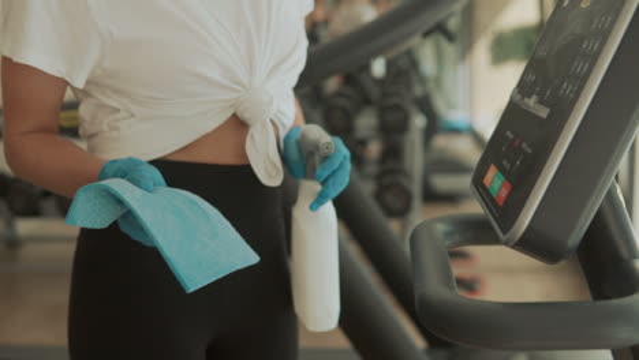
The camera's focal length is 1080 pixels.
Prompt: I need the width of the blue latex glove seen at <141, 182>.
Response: About 0.1 metres.

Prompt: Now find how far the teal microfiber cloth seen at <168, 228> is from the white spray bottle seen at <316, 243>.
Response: About 0.3 metres.

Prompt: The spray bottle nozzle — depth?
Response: About 1.4 metres.

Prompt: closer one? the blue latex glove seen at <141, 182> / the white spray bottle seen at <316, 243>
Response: The blue latex glove.

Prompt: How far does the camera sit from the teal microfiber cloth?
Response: About 1.2 metres.

